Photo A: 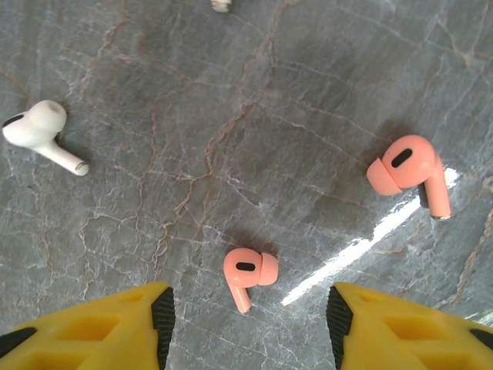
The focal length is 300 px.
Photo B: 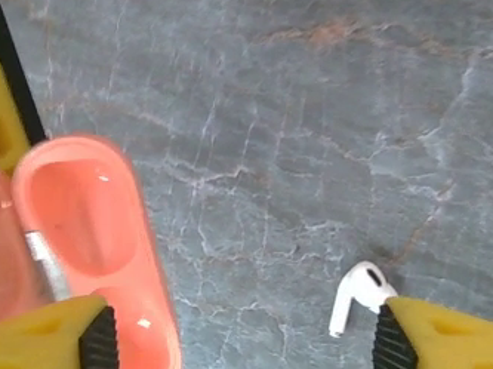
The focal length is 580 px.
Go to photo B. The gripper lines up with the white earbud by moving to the right.
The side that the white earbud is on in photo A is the left.
